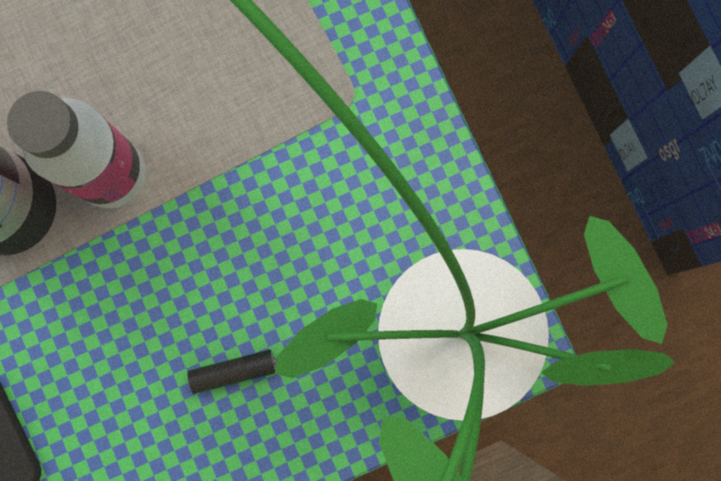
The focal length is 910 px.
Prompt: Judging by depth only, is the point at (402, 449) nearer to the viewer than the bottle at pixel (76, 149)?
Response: Yes.

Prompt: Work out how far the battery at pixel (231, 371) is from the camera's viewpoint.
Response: ~52.3 centimeters.

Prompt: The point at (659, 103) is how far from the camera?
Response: ~106.9 centimeters.

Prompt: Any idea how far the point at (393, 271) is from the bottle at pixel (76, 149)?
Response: ~19.7 centimeters.

